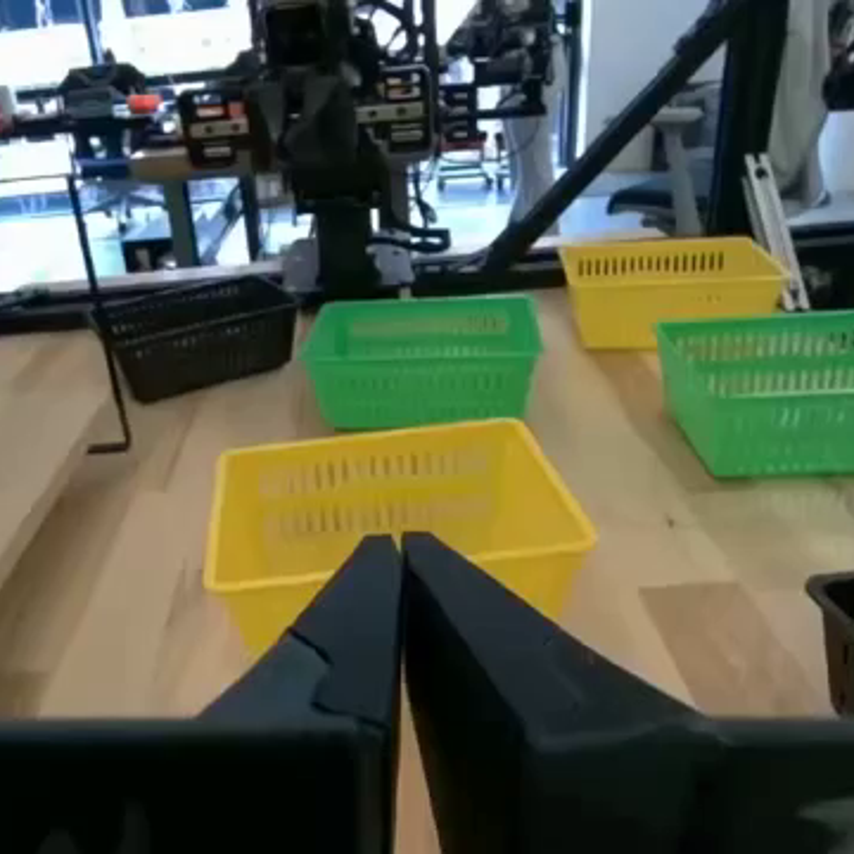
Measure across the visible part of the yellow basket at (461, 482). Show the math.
Actual span: about 15.3 cm
Edge pixels: (206, 557), (580, 509)
Span in the image = sqrt((580 - 206)^2 + (557 - 509)^2) = 377 px
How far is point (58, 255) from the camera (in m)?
3.828
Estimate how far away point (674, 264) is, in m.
0.661
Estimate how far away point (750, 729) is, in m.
0.035
